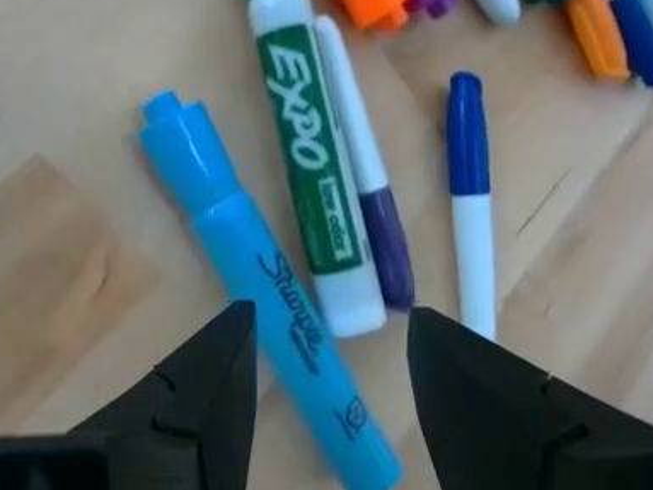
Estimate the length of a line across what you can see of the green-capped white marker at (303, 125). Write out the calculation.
True span: about 1.5 cm
Endpoints: (279, 131), (337, 117)
Span in pixels = sqrt((337 - 279)^2 + (131 - 117)^2) = 60 px
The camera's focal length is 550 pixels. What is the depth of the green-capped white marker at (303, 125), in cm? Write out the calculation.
Distance = focal length * true span / span in pixels = 550 * 1.5 / 60 = 13.8 cm
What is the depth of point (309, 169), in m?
0.14
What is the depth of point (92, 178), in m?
0.14
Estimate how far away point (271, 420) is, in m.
0.16
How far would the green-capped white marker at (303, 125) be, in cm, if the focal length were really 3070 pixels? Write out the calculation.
Distance = focal length * true span / span in pixels = 3070 * 1.5 / 60 = 76.8 cm
